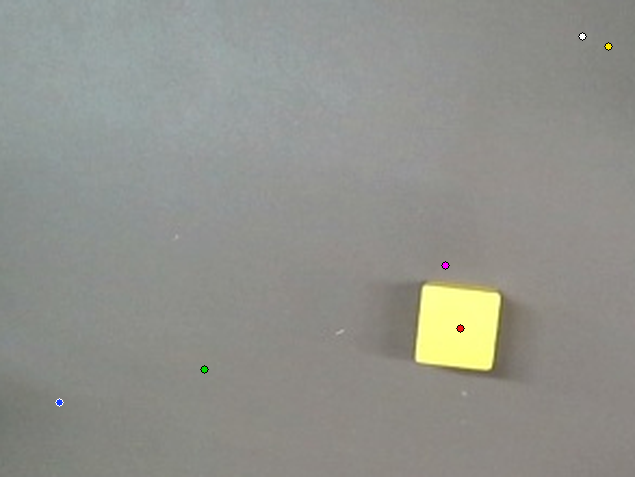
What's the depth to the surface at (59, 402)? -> about 62.4 cm
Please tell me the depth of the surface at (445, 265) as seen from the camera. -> about 56.9 cm
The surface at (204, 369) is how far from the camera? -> about 60.2 cm
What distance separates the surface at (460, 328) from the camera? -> about 52.5 cm
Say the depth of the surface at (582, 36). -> about 55.0 cm
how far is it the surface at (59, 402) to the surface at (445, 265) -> about 29.3 cm
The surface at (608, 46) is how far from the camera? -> about 54.6 cm
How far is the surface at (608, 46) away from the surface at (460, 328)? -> about 20.9 cm
